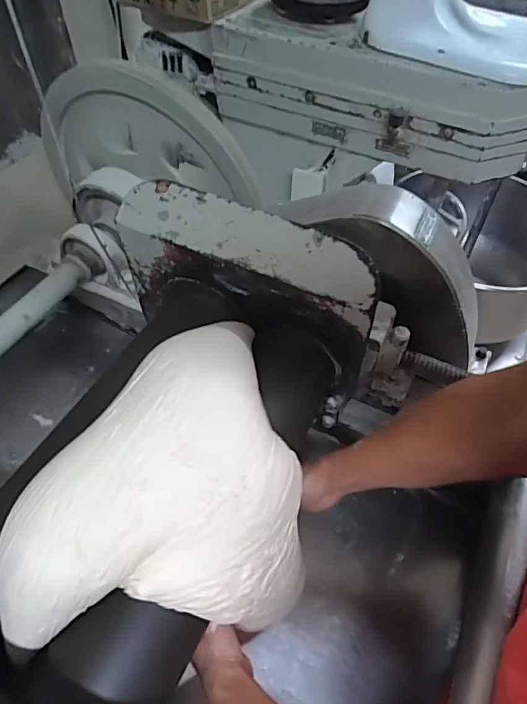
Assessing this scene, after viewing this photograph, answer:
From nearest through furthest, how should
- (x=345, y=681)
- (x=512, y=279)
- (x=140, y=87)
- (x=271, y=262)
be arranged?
(x=271, y=262) < (x=140, y=87) < (x=345, y=681) < (x=512, y=279)

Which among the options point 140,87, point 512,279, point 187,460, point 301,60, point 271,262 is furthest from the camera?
point 512,279

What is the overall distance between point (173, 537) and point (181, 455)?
0.208 feet

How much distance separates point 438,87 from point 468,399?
64.4 centimetres

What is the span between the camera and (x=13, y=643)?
15.23 inches

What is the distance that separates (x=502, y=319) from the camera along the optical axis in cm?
108.2

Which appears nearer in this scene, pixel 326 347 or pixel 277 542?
pixel 277 542

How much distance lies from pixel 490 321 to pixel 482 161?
404 mm

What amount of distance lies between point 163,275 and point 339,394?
0.279 m

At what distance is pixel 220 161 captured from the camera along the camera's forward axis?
722 millimetres

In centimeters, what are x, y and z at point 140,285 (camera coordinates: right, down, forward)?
(-16.6, -9.3, 65.7)

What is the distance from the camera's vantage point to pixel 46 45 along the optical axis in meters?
1.078

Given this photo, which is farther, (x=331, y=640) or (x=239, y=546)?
(x=331, y=640)

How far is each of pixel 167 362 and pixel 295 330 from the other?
0.171 metres

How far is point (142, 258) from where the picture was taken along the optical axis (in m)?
0.608

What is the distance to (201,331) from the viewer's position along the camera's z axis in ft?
1.691

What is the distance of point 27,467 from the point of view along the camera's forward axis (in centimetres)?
49.5

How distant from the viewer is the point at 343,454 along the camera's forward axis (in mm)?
523

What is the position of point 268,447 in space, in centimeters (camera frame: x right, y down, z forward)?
(0.7, 8.8, 44.4)

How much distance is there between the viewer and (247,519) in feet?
1.384

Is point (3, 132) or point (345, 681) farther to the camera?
point (3, 132)

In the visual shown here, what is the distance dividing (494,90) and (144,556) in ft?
2.784

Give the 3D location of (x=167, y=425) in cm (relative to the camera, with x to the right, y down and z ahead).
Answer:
(-8.1, 6.2, 41.7)
